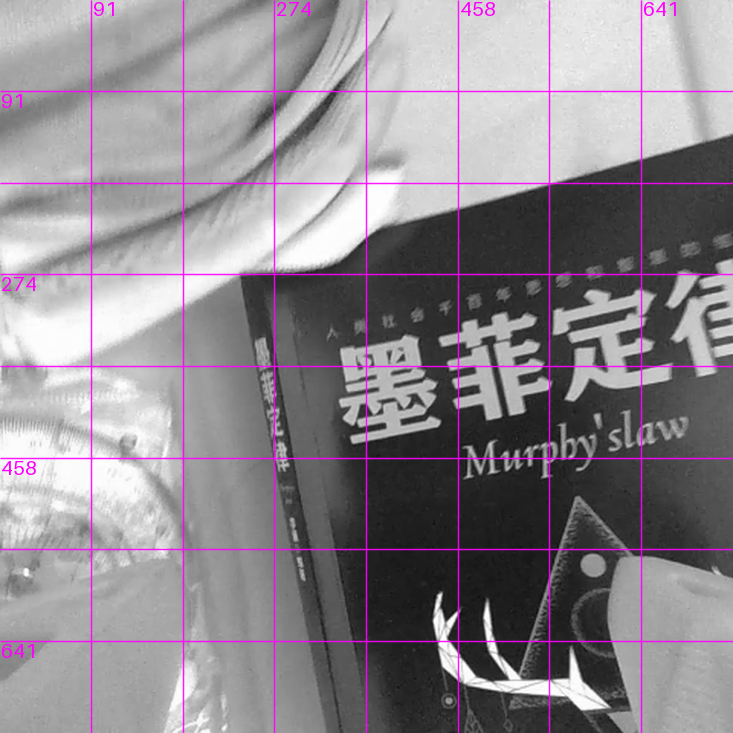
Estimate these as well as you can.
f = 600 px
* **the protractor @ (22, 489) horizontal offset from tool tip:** Left by 99 millimetres
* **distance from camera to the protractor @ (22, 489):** 157 millimetres
